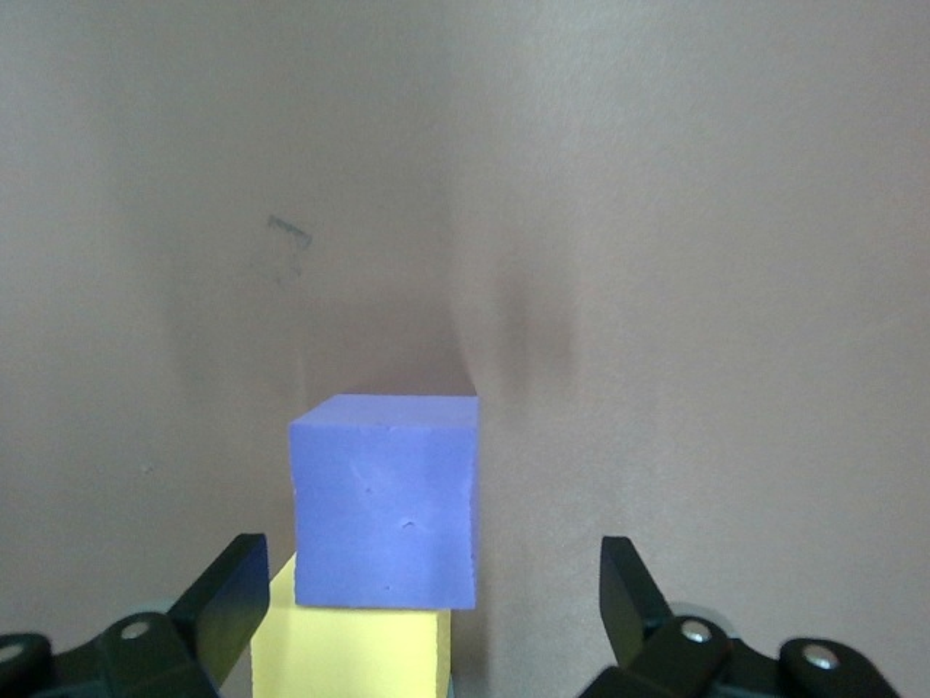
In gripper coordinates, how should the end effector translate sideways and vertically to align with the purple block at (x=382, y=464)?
left 1.6cm, up 2.8cm
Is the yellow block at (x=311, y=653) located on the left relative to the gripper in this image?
yes
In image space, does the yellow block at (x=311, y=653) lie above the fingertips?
no
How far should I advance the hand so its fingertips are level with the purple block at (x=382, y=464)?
1.1cm
